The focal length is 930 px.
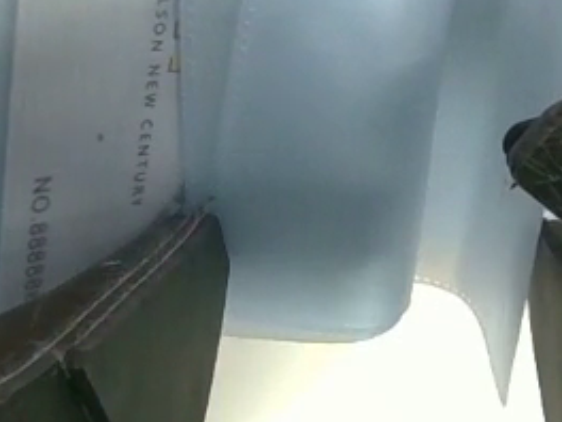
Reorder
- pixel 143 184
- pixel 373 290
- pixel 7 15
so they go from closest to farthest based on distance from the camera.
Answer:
1. pixel 7 15
2. pixel 143 184
3. pixel 373 290

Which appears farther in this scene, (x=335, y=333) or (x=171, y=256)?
(x=335, y=333)

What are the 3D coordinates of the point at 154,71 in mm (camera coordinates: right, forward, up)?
(-18, 133, 20)

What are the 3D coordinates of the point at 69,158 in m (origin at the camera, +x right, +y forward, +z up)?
(-0.029, 0.133, 0.008)

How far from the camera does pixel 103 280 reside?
0.114m

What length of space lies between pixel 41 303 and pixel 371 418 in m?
0.137

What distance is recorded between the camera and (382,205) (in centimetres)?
15.1

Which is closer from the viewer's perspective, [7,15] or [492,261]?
[7,15]

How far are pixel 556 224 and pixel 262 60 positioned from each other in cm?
4.9

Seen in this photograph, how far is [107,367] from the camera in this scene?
0.327 ft

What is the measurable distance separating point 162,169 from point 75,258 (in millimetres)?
18

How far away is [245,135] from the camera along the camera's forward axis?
0.142m

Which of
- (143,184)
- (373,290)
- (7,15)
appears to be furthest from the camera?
(373,290)

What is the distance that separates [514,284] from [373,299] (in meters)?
0.025

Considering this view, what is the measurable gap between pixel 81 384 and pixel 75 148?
0.048 metres

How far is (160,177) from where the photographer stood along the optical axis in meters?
0.142

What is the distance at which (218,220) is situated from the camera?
151mm

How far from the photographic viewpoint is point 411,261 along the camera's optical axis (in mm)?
164

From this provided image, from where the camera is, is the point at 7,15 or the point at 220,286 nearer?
the point at 7,15

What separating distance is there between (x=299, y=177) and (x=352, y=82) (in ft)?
0.060

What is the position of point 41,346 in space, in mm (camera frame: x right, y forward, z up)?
(-23, 94, -13)

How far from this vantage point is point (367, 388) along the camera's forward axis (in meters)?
0.223

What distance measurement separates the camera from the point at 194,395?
0.457ft
